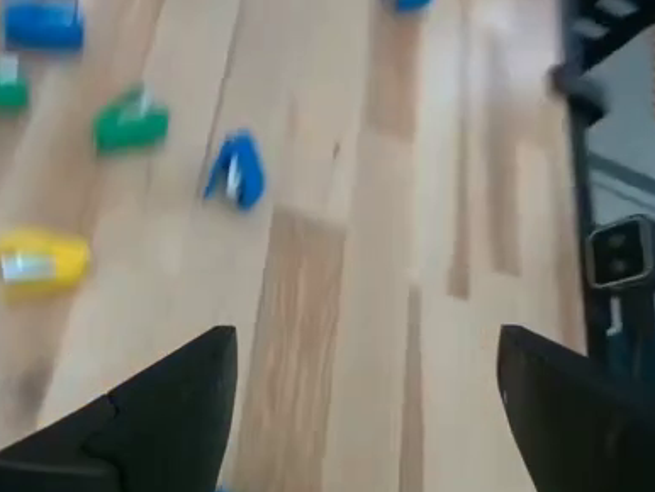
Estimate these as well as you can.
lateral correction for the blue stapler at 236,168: left
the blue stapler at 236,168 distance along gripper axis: 7.7 inches
